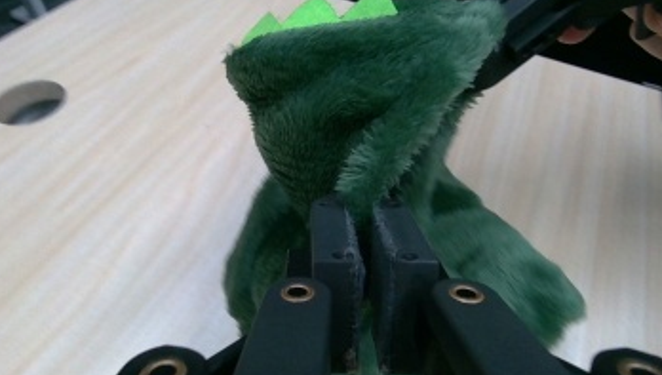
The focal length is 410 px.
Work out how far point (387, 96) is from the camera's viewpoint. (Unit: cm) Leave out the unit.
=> 9.8
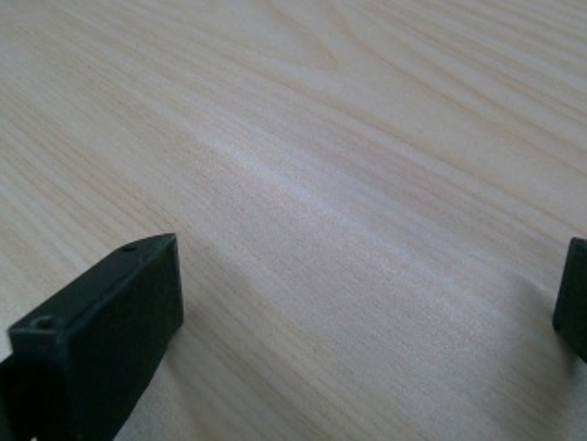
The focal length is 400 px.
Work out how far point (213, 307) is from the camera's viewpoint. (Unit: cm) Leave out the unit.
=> 10.1
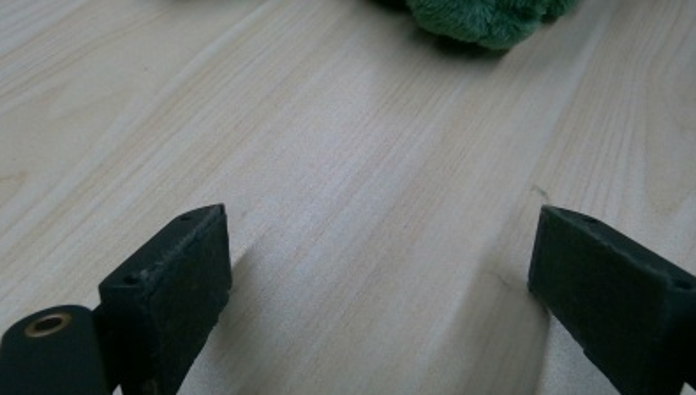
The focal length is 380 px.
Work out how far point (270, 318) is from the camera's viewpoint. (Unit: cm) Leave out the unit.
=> 9.9
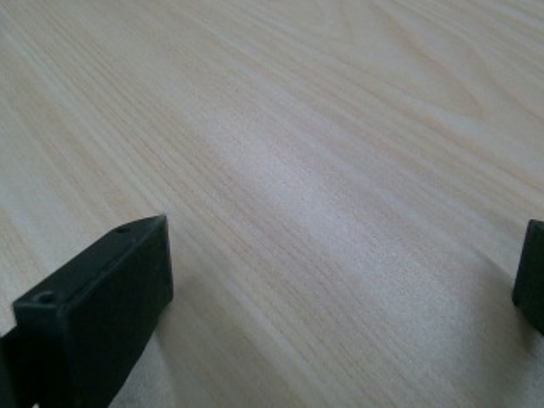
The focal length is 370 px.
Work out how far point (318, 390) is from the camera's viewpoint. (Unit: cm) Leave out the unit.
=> 8.6
